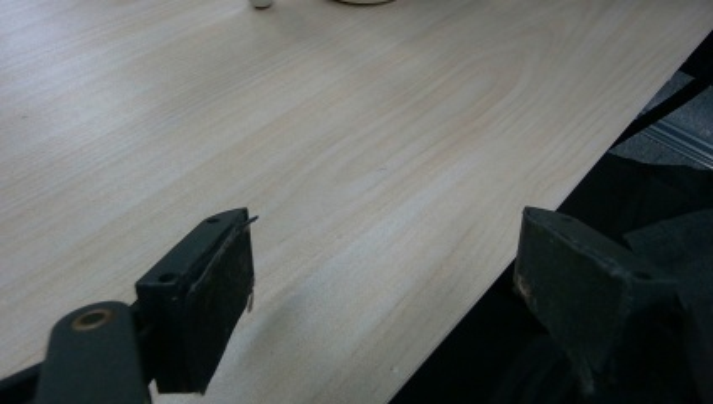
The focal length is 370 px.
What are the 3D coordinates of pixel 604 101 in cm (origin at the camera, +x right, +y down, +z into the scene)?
(11.8, -4.8, 17.3)

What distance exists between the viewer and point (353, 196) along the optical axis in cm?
13.9

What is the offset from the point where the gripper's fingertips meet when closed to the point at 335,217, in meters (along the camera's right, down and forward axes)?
(-0.017, -0.002, 0.020)

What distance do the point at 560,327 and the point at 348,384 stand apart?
0.059m

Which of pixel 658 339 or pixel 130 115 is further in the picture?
pixel 130 115

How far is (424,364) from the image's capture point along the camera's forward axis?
11.1cm

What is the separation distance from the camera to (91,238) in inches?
4.96

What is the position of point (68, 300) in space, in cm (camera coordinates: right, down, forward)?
(-9.1, 3.1, 11.4)

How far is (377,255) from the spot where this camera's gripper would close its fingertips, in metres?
0.017

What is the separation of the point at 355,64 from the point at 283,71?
36 mm

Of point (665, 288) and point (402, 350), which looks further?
point (402, 350)

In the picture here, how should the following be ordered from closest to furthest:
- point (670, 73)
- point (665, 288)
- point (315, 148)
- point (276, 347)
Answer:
1. point (665, 288)
2. point (276, 347)
3. point (315, 148)
4. point (670, 73)

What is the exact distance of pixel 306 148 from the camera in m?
0.151

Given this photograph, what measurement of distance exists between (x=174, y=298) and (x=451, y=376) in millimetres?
89

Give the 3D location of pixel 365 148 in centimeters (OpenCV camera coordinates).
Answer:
(0.4, -2.2, 15.2)

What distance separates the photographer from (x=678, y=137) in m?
0.861

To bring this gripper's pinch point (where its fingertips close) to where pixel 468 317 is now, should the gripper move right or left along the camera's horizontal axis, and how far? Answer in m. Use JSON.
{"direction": "right", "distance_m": 0.029}

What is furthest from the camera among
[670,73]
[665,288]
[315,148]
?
[670,73]

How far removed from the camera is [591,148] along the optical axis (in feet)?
0.511

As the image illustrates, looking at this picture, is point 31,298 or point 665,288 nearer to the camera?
point 665,288

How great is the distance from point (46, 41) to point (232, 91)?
10.7 centimetres

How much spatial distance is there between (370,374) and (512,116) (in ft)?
0.412

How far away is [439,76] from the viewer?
0.179 metres

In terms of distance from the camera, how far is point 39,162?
143mm

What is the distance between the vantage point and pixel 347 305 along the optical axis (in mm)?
116

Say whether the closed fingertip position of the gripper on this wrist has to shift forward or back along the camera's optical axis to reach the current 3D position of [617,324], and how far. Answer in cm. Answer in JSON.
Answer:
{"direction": "back", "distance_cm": 5.1}
